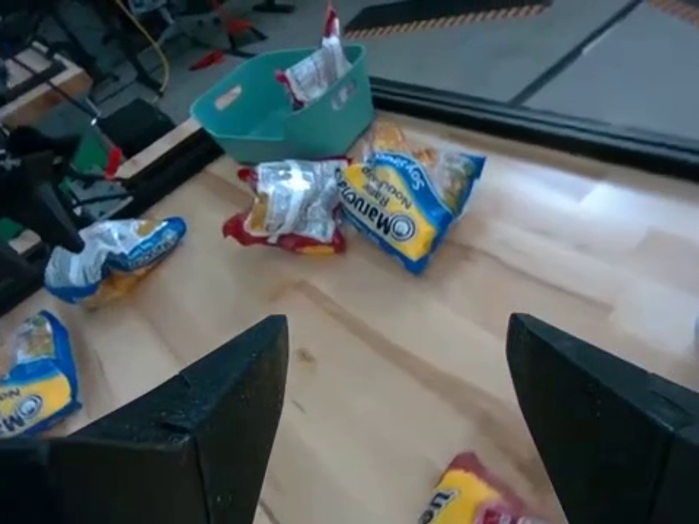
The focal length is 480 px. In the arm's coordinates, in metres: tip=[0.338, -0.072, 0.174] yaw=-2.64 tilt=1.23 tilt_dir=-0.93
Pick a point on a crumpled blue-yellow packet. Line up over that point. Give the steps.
Crumpled blue-yellow packet: at (120, 251)
Going straight down, the gripper lands: below the image
Offset right in the image ≈ -0.311 m
Offset up in the image ≈ 0.278 m
Image right, in the arm's axes = (cos(yaw), sin(yaw)) = (cos(-2.64), sin(-2.64)) = (-0.877, -0.481)
Image up, in the arm's axes = (-sin(yaw), cos(yaw)) = (0.481, -0.877)
Move = offset right * image right + offset up * image up = -0.311 * (-0.877, -0.481) + 0.278 * (0.481, -0.877) = (0.406, -0.094) m
Goal = tip + move = (0.338, -0.072) + (0.406, -0.094) = (0.744, -0.166) m
Length of the move = sqrt(0.406^2 + (-0.094)^2) = 0.417 m
Lined up already (within 0.02 m)? 0.417 >= 0.02, so no
